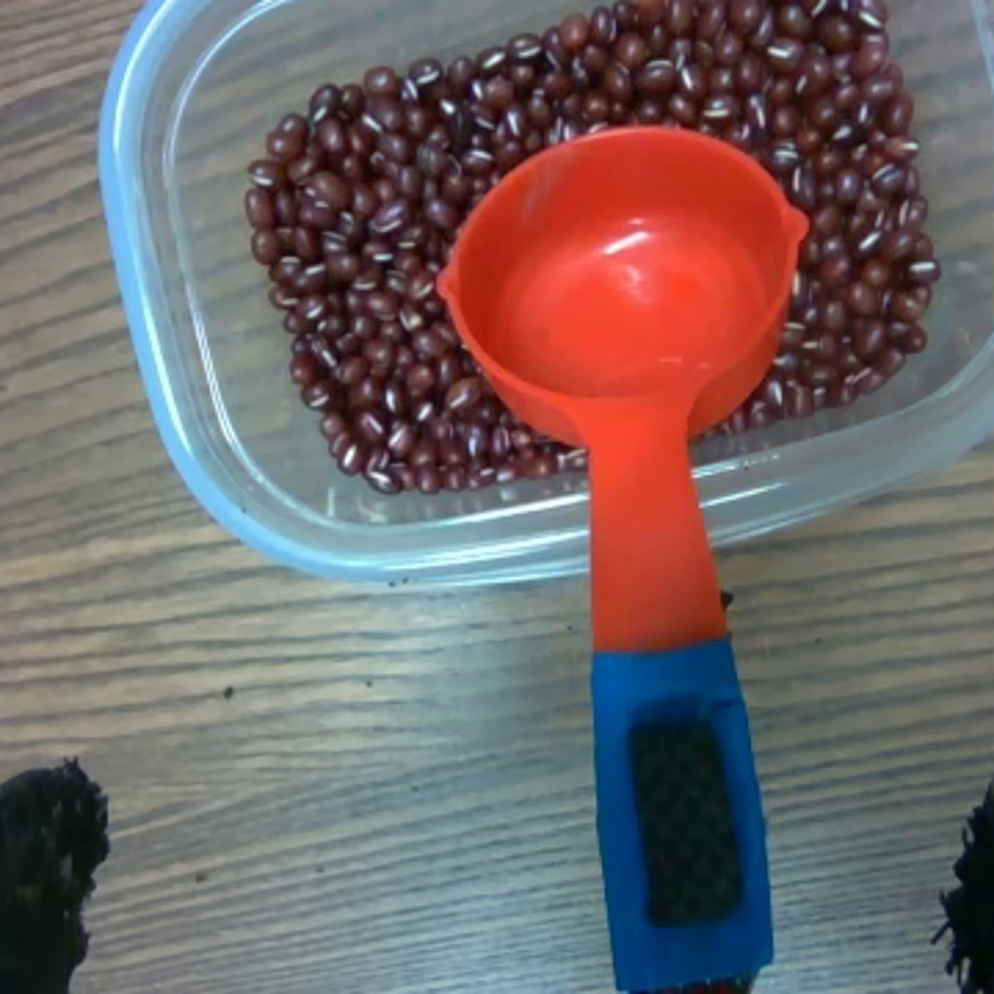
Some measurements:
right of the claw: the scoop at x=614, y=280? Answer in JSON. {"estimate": true}
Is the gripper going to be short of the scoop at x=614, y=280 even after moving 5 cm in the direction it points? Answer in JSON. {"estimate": true}
